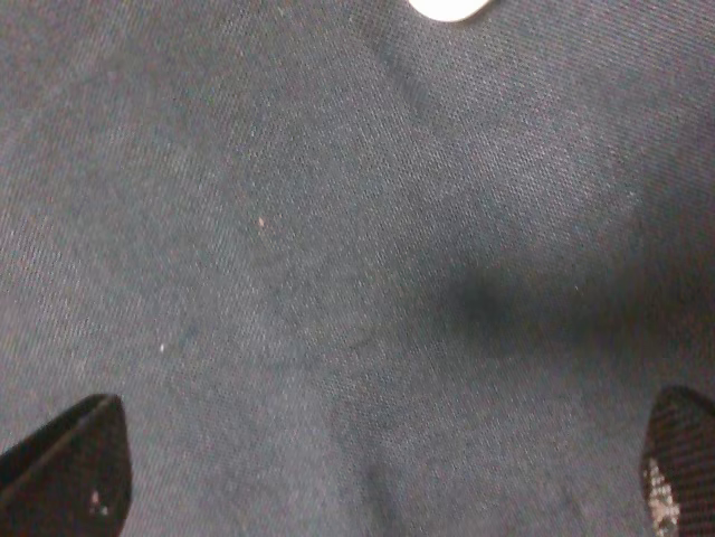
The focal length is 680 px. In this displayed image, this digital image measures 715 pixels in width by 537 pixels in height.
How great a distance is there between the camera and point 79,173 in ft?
0.93

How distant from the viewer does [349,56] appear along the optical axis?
0.892 feet

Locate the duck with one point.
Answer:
(448,8)

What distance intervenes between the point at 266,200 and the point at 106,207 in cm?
6.7

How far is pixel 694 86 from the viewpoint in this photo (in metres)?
0.27

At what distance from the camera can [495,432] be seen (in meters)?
0.30

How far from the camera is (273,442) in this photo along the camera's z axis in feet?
1.00

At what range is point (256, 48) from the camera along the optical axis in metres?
0.27

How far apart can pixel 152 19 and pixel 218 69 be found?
3.2 centimetres

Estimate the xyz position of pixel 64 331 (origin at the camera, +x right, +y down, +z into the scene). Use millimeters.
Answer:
(-126, 29, 296)

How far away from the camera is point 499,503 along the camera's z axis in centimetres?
30.7

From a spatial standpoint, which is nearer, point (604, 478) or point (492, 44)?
point (492, 44)

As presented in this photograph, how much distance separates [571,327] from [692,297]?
51 millimetres

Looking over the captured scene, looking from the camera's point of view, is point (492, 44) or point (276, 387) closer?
point (492, 44)

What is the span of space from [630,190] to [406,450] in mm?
146

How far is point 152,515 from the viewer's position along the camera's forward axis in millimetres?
311

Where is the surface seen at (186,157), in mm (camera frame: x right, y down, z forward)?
(-70, -44, 281)
